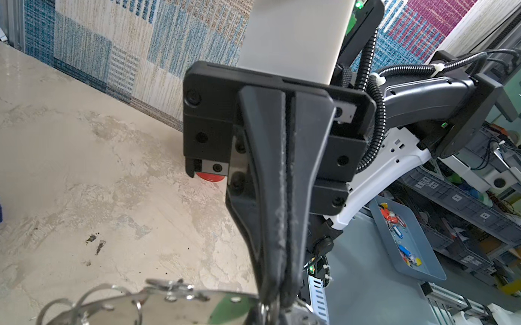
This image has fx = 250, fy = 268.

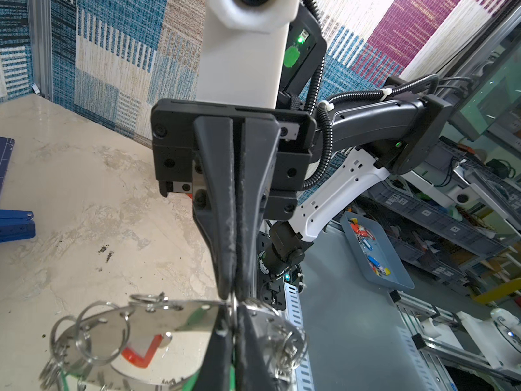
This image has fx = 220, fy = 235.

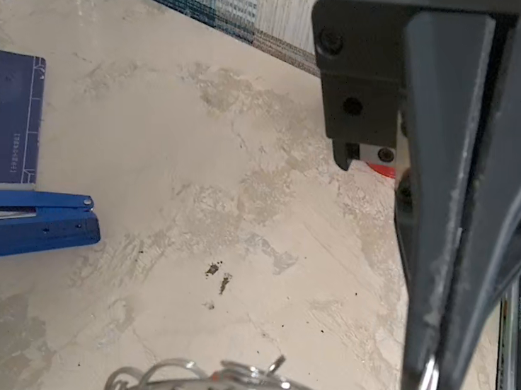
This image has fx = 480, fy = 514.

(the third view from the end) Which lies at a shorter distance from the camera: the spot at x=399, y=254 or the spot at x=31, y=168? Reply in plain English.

Going with the spot at x=31, y=168.

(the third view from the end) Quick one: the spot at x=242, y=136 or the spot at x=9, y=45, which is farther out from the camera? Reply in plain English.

Looks like the spot at x=9, y=45.

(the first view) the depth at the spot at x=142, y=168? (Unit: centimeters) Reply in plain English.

Approximately 53.2 centimeters.

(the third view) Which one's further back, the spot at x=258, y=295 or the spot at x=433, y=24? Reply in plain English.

The spot at x=258, y=295.

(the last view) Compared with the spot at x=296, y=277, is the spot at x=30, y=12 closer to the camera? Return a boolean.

false

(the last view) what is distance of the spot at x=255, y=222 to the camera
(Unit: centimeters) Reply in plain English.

It's roughly 52.7 centimeters from the lens.

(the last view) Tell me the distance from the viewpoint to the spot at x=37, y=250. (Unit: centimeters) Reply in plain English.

It's 46.8 centimeters away.

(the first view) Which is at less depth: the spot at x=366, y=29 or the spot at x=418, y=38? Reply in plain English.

The spot at x=366, y=29, by the look of it.

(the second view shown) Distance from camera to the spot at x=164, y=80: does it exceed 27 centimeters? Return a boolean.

true

